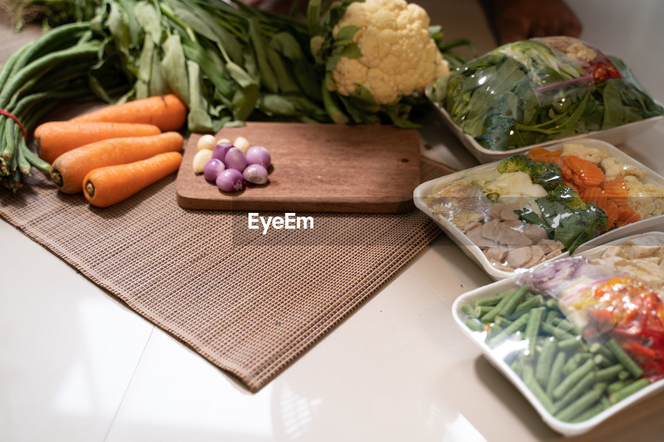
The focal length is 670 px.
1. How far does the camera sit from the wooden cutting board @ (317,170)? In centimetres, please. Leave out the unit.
72.6
